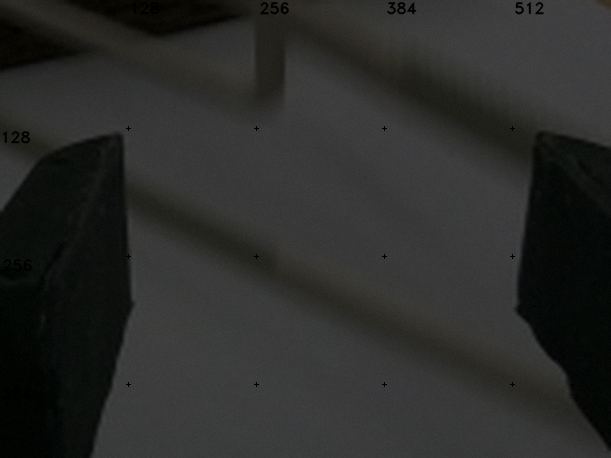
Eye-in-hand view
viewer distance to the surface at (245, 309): 13 inches
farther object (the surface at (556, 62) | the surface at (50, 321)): the surface at (556, 62)
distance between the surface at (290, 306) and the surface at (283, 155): 4 inches
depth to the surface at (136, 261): 13 inches
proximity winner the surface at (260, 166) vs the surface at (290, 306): the surface at (290, 306)
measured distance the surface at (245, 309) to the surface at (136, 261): 2 inches
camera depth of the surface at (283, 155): 15 inches
